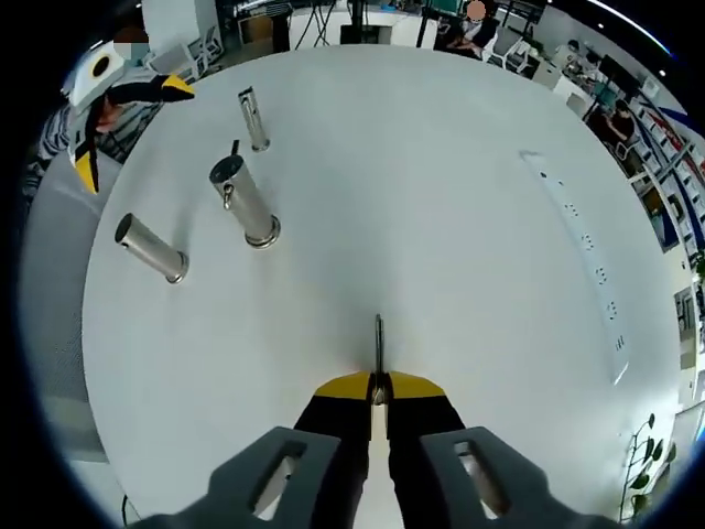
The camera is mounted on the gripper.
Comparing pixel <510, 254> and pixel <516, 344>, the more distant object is pixel <510, 254>.
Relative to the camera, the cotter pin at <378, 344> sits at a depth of 13.0cm.
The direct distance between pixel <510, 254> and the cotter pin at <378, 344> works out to 12.5cm.
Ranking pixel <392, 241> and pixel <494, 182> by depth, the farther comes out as pixel <494, 182>.
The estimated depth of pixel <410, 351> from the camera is 13.0cm.
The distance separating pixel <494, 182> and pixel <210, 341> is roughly 26.6cm.
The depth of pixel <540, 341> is 13.6cm.
